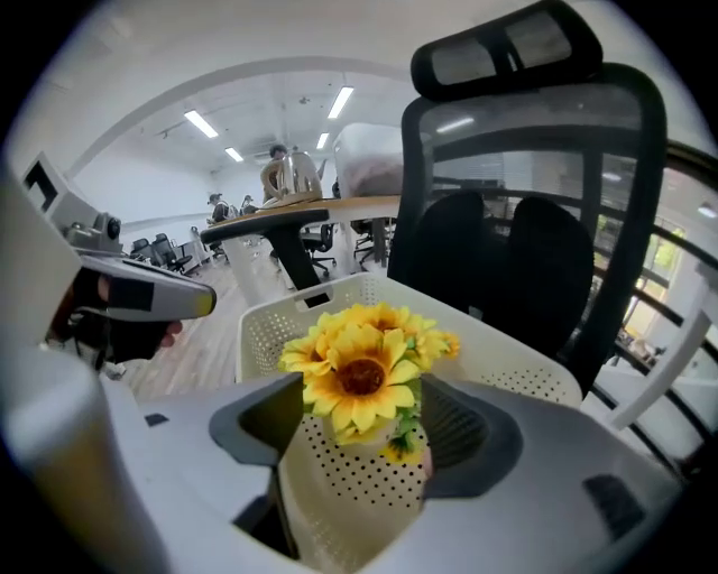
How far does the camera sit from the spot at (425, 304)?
Roughly 237 mm.
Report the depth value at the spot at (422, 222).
Roughly 332 mm.
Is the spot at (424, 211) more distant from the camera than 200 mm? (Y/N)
Y.
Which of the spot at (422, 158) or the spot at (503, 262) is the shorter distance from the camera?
The spot at (503, 262).
